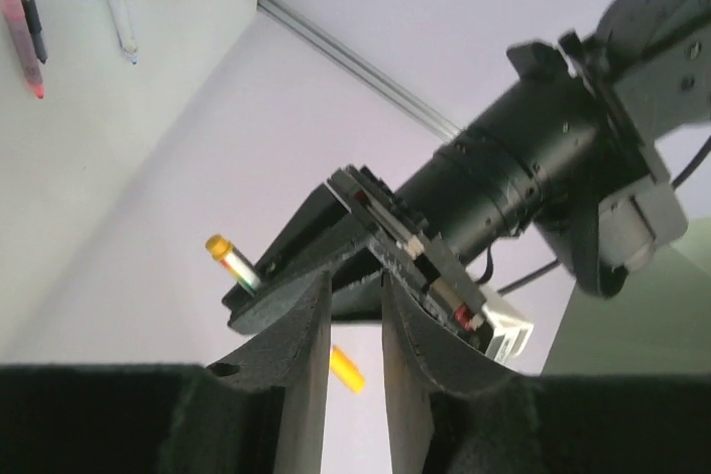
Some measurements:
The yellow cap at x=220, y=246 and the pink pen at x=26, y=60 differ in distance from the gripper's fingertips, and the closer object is the yellow cap.
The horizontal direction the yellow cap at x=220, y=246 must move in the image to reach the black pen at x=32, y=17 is left.
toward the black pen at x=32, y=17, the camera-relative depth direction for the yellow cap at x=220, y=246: farther
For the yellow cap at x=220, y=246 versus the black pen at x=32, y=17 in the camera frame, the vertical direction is down.
